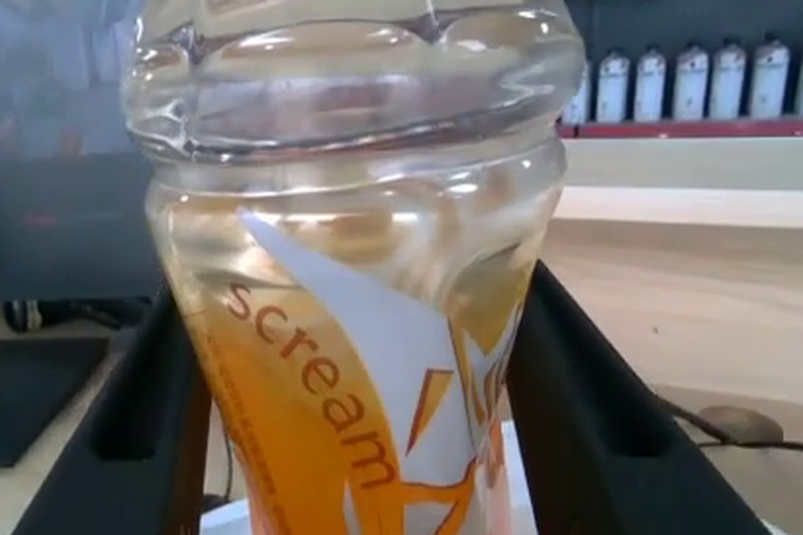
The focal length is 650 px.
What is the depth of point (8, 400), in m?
0.511
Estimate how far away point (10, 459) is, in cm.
44.5
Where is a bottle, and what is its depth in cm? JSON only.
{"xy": [694, 57], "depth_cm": 156.5}
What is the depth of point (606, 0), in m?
1.725
